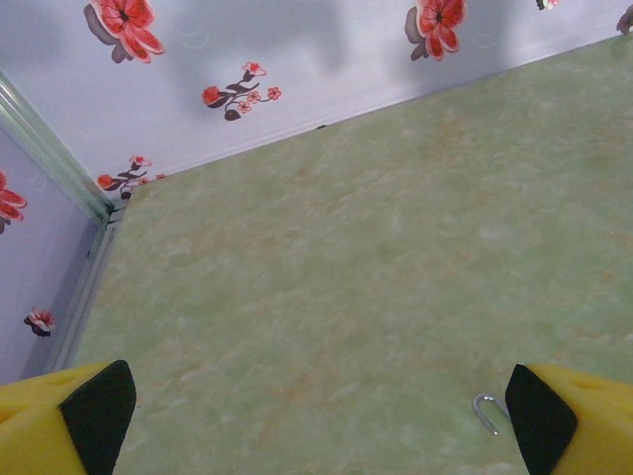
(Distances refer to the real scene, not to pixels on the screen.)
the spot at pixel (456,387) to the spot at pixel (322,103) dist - 45.8 centimetres
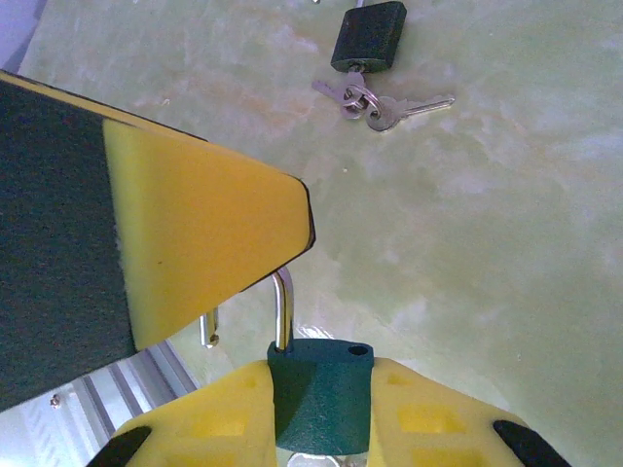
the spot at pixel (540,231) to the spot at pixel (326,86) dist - 12.4 centimetres
